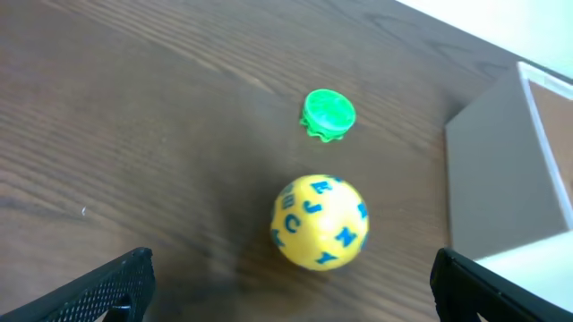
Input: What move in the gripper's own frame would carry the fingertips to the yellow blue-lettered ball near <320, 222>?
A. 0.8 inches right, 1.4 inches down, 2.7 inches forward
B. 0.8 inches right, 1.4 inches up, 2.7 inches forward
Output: A
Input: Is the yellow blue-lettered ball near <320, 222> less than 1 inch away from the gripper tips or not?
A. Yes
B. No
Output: B
